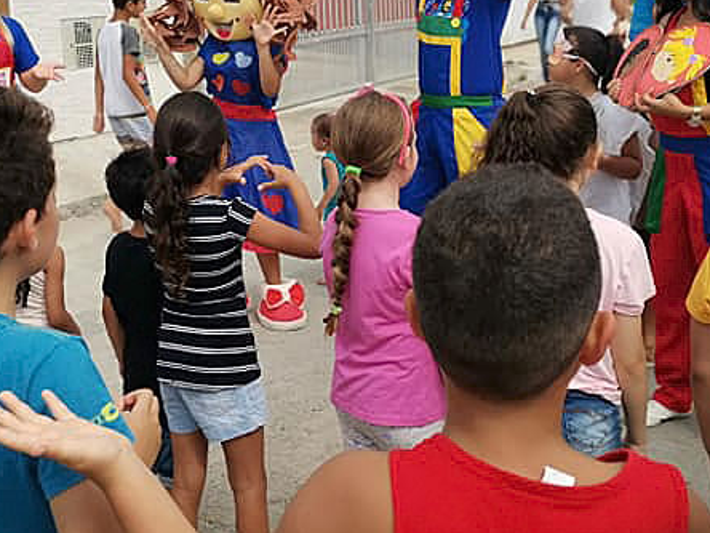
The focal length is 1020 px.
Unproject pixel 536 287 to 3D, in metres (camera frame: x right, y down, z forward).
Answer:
(0.23, 0.03, 1.30)

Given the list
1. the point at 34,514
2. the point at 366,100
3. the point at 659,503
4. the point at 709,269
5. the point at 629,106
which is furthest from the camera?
the point at 629,106

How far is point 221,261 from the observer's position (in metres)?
2.83

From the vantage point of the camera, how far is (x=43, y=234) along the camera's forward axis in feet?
5.51

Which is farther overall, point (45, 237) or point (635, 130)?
point (635, 130)

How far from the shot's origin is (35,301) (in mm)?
4348

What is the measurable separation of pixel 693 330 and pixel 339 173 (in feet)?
3.62

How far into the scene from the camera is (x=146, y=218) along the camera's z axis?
9.25 ft

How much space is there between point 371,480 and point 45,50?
857cm

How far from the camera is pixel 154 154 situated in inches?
111

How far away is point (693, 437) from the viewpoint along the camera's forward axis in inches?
160

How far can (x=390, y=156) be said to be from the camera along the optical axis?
9.06 ft

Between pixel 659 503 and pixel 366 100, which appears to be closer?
pixel 659 503

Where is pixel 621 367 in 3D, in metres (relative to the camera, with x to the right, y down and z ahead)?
(0.73, 0.27, 2.82)

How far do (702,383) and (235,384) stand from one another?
1246mm

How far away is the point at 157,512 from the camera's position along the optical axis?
1334 millimetres

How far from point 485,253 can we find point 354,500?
0.34m

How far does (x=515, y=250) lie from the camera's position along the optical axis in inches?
51.2

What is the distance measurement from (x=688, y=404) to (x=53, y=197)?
10.5ft

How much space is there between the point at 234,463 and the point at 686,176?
2063 mm

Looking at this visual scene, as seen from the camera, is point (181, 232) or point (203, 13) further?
point (203, 13)

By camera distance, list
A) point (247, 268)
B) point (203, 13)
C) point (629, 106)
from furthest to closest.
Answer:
1. point (247, 268)
2. point (203, 13)
3. point (629, 106)

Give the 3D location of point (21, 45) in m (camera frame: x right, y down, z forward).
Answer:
(-1.83, -1.21, 5.57)
